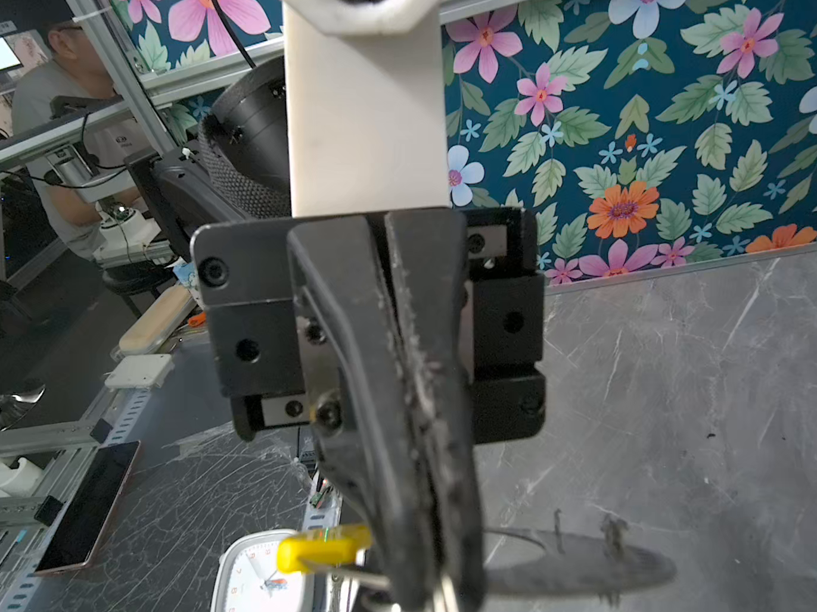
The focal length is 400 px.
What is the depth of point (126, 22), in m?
0.50
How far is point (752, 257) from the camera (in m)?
0.60
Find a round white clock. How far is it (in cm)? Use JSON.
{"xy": [261, 599], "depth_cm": 38.5}
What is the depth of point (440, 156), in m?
0.12
